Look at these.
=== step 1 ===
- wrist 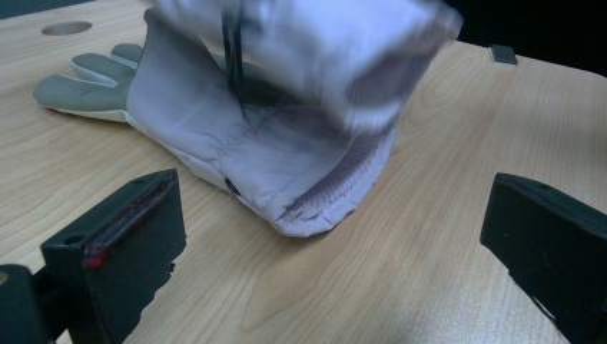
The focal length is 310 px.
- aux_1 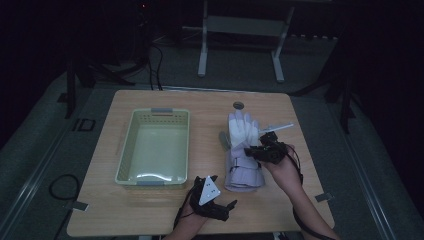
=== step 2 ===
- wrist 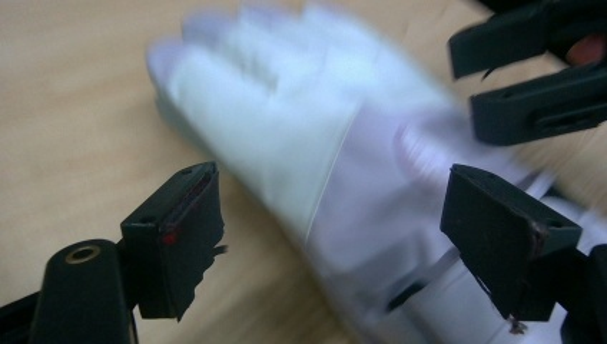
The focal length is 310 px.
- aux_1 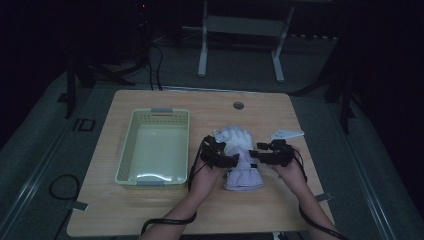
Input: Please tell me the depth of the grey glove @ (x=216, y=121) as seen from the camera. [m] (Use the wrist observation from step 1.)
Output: 0.17 m.
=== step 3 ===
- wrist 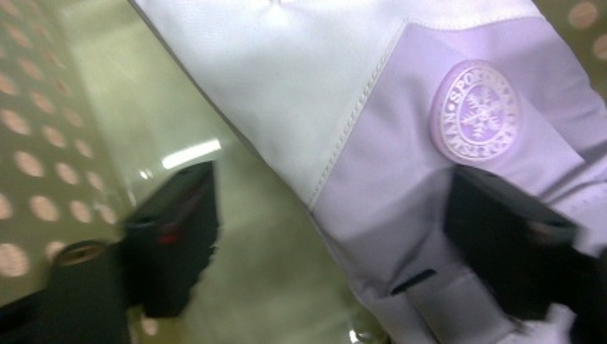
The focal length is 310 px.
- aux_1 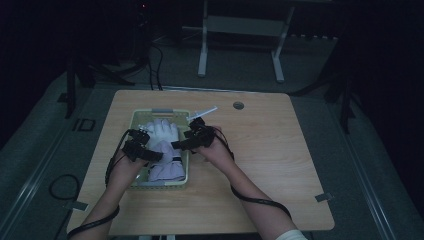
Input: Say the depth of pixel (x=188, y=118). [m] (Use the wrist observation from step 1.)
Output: 0.18 m.
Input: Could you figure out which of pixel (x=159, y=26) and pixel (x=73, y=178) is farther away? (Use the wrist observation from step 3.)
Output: Pixel (x=73, y=178).
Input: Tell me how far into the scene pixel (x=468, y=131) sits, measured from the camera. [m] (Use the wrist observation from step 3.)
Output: 0.08 m.
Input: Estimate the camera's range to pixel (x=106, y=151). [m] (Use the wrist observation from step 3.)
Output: 0.14 m.
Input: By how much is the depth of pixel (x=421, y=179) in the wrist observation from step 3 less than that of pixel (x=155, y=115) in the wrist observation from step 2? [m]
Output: 0.12 m.
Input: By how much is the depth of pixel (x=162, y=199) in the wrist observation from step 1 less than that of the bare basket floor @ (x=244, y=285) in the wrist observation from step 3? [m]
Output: 0.07 m.
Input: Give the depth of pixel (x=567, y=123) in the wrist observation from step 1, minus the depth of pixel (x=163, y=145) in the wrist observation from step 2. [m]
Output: 0.04 m.
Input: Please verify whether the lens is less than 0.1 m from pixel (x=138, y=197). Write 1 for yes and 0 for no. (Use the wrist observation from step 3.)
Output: 0
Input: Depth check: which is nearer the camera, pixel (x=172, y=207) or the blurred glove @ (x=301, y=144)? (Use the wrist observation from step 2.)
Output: Pixel (x=172, y=207).
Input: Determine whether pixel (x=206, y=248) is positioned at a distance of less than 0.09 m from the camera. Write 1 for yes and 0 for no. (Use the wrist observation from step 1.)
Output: 0
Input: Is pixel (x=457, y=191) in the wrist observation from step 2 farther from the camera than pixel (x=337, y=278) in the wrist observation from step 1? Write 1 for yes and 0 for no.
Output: 0
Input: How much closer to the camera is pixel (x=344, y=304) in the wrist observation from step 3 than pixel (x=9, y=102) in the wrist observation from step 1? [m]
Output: 0.09 m.
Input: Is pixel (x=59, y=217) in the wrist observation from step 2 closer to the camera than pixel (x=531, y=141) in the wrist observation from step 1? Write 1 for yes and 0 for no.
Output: 1
